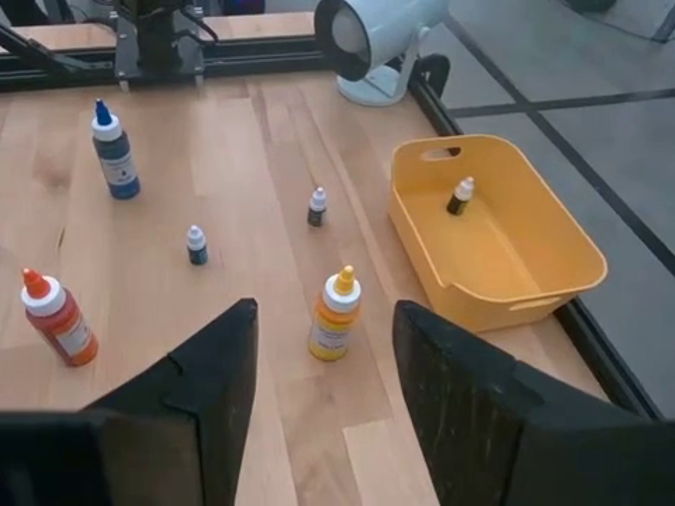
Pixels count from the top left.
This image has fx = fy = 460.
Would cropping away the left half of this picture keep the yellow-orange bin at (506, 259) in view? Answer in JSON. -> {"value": "yes"}
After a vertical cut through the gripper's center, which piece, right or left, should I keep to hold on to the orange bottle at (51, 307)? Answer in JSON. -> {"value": "left"}
